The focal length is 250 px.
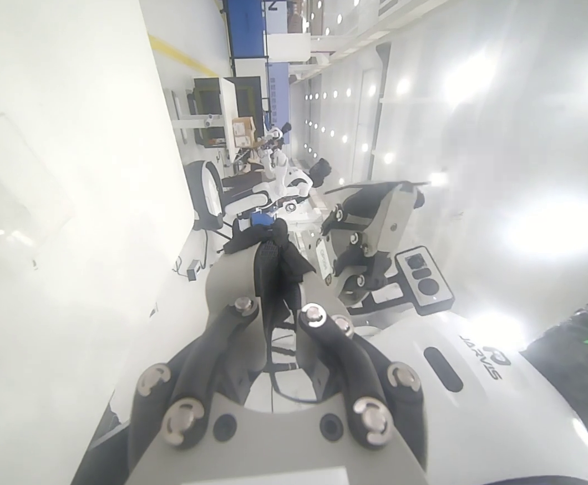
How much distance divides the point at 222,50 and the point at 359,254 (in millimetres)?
6431

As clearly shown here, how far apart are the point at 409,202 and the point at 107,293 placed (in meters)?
0.394

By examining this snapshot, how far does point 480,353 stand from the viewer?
0.369 metres

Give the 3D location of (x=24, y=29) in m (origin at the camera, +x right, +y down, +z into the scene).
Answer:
(-0.283, -0.222, 0.256)

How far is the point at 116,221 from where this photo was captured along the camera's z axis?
376 mm

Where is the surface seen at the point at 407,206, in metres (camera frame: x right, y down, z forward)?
(0.080, -0.025, 0.178)

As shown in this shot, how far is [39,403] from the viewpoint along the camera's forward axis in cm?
22.7

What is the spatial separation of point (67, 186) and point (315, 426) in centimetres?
37.9

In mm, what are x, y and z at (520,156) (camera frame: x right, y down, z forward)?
(2908, -1100, 3347)

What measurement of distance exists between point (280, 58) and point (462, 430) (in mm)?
7063

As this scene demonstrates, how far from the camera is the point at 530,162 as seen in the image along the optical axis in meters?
3.258

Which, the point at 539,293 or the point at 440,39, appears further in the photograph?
the point at 440,39

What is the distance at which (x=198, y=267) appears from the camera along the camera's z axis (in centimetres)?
279.8

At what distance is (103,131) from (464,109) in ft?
16.326

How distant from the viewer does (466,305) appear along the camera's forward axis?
162.55 inches

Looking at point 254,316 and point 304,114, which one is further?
point 304,114

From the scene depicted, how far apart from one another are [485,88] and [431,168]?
4.058 ft

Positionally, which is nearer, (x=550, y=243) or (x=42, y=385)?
(x=42, y=385)

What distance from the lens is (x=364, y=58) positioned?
19.364 feet

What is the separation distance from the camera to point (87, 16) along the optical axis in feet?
1.173

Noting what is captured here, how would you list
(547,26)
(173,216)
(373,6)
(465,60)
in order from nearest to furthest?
(173,216)
(547,26)
(465,60)
(373,6)

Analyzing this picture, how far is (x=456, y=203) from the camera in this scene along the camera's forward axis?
13.690 feet

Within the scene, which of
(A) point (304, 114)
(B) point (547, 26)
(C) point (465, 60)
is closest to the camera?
(B) point (547, 26)
